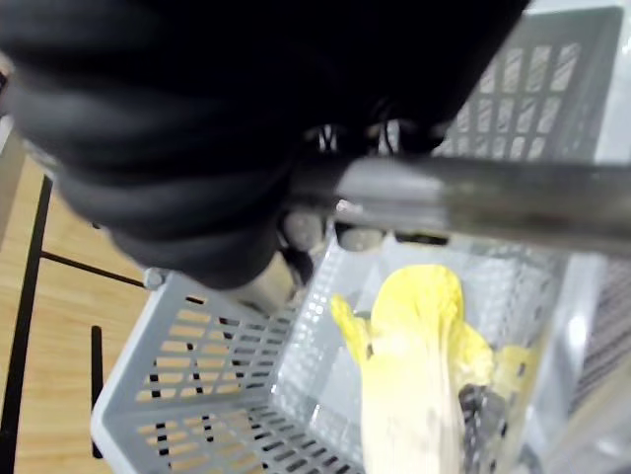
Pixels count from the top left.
What's the distance between pixel x=601, y=148 and pixel x=567, y=199 (centimetres)? Digits only.

10.2

From pixel x=495, y=201, how far is pixel x=352, y=272 (centimetres)? Digits only.

28.6

Distance of pixel x=345, y=348 from the lens (centimetres)? Digits only.

31.9

How far away from the viewer does pixel x=495, y=201 sit (centimetres)? Digits only.

5.8

What's the z-distance of pixel x=601, y=148 from the camera (centimetres)? Digits only.

11.8

Along the viewing direction, how far away is pixel x=295, y=376 (centimetres)? Digits only.

34.0

Of pixel x=352, y=272 and pixel x=232, y=259, which is a longer way from the camera?

pixel x=352, y=272

